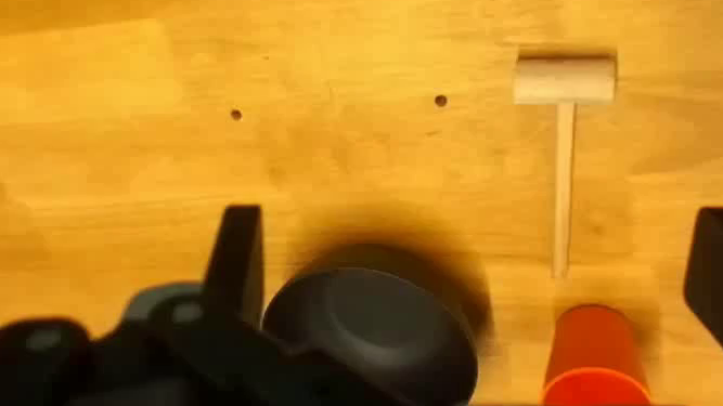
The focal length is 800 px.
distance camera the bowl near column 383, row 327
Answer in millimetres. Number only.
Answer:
685
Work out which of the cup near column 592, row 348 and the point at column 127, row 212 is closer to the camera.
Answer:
cup near column 592, row 348
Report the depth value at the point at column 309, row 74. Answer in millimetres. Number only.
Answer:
575
